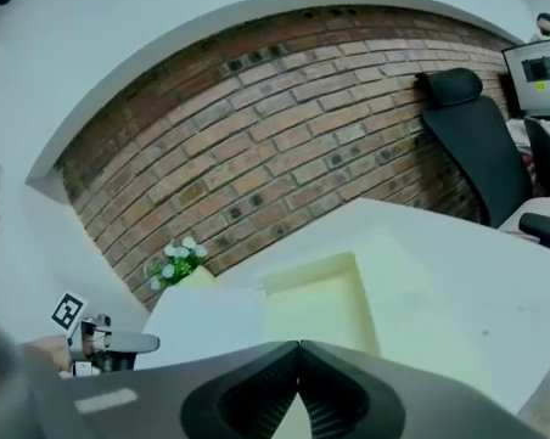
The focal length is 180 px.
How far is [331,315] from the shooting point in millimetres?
220

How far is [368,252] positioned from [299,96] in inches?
21.28

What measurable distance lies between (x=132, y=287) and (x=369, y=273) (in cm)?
78.9

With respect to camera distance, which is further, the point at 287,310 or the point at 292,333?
the point at 287,310

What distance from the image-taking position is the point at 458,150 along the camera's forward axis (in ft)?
1.400

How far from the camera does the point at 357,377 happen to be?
0.052 meters

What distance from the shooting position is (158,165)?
53.6 centimetres

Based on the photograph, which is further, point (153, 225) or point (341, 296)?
point (153, 225)

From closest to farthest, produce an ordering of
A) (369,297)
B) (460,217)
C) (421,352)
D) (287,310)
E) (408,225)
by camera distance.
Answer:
(421,352), (369,297), (287,310), (408,225), (460,217)

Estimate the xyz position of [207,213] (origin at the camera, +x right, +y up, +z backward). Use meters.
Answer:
(-0.212, 0.022, -0.574)

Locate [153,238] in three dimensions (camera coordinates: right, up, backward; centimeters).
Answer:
(-40.6, -5.3, -56.9)

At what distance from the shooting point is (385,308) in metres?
0.129

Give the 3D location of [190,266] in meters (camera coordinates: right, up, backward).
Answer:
(-0.243, -0.128, -0.495)

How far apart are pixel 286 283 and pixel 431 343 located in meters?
0.243

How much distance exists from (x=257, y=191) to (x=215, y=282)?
31.9cm

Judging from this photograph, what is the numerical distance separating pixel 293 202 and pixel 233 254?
0.265m

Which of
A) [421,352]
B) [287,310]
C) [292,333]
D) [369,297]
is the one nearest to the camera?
[421,352]

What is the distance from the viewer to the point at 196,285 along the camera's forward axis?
50.2cm

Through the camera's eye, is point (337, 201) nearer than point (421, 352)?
No

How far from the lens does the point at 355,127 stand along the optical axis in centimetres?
56.4

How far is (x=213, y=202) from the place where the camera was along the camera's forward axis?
571 mm

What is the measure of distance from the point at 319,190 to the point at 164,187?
1.605 ft

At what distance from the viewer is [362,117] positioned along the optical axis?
0.560 meters
